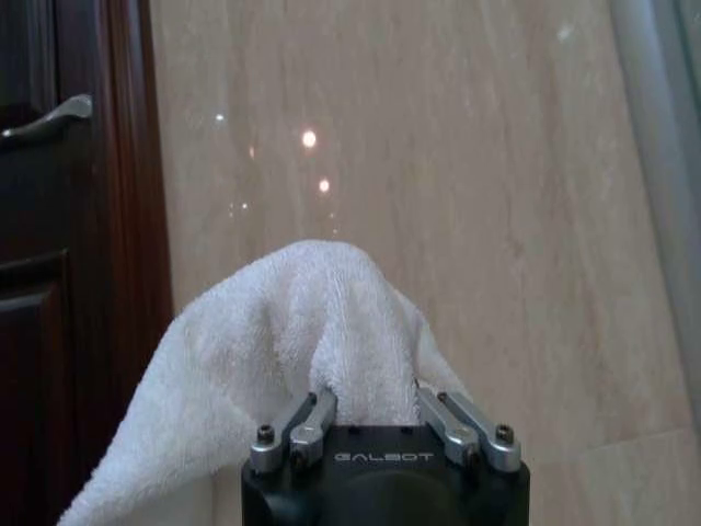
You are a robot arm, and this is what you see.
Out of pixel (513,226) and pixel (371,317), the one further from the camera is pixel (513,226).
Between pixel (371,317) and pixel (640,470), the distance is 13.9 inches.
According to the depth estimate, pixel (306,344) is 7.0 inches from the camera.
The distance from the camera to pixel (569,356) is 14.4 inches.
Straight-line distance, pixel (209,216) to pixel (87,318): 9.1 inches.
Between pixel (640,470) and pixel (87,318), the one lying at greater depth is pixel (87,318).
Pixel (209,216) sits 15.3 inches from the camera.
